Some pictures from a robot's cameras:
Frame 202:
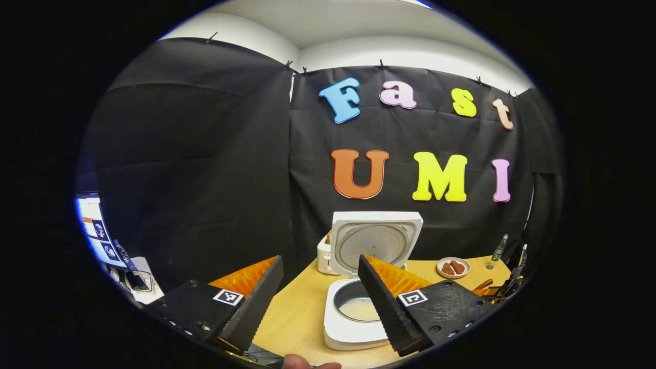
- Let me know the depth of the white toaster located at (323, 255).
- 647 mm
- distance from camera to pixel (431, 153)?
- 775 mm
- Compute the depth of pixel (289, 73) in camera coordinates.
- 858 mm
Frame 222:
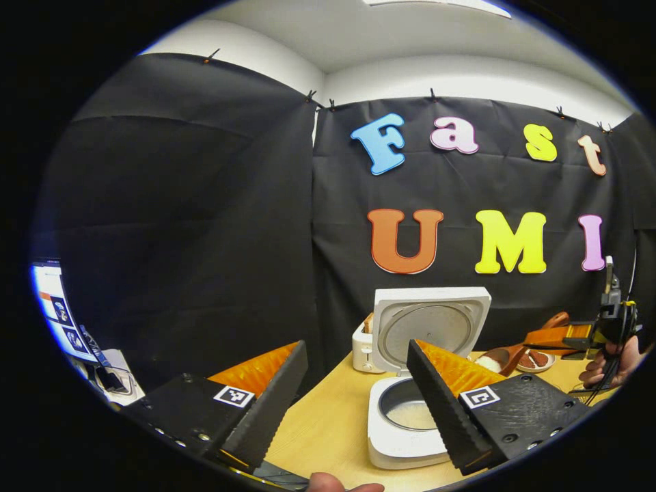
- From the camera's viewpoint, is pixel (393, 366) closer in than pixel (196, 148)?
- yes
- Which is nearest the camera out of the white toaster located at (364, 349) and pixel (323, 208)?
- the white toaster located at (364, 349)
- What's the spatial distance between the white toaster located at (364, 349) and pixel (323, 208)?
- 710 mm
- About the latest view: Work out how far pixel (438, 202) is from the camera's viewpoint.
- 821 mm
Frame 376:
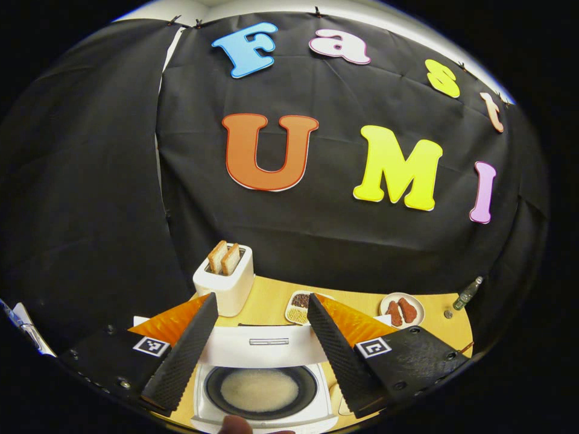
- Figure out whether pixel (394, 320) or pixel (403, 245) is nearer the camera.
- pixel (394, 320)
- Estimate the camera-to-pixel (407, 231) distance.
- 663 mm
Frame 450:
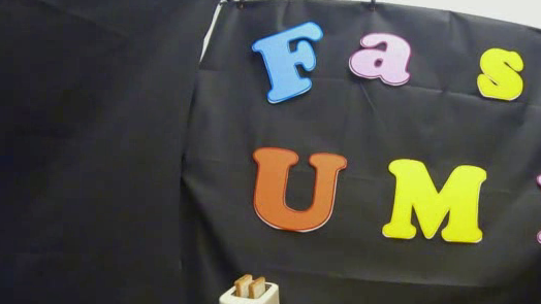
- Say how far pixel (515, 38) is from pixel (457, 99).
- 421 mm
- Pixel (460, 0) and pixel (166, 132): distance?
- 1323 mm
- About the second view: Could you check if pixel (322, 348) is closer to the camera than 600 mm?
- no
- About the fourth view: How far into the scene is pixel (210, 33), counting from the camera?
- 1313 mm
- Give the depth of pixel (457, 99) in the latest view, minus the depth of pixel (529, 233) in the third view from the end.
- 388 mm
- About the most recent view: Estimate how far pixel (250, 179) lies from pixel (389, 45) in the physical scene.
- 756 mm
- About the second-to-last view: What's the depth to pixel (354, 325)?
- 98 mm
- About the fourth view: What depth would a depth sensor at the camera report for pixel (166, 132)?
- 1137 mm
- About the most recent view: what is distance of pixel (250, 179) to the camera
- 1181 mm
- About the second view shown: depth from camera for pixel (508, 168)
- 658 mm
